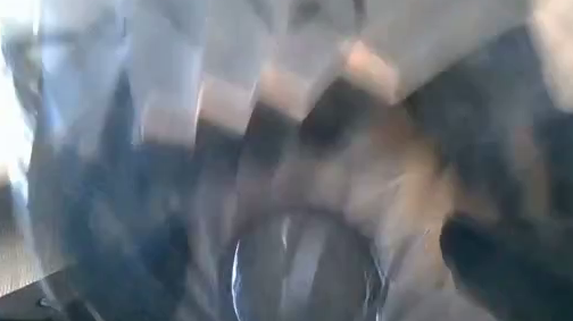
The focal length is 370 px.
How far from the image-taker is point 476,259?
93 mm

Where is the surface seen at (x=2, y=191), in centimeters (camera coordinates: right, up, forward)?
(-11.5, -1.2, 14.8)

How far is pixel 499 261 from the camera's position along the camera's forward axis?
0.278ft

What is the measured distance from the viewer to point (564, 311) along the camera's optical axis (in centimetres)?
6.8

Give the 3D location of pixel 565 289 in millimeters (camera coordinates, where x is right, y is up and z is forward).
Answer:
(52, -24, 68)

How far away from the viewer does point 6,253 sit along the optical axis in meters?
0.138

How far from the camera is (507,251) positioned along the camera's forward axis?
0.083 metres

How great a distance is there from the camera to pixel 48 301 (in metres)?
0.059

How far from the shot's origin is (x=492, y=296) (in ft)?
0.288

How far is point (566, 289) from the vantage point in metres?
0.068

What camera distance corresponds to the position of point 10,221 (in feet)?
0.472
